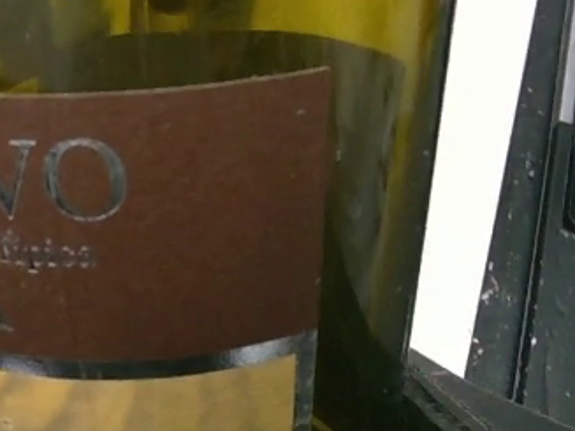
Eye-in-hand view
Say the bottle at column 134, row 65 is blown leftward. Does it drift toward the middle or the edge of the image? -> the edge
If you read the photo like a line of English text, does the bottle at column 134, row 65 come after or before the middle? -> before
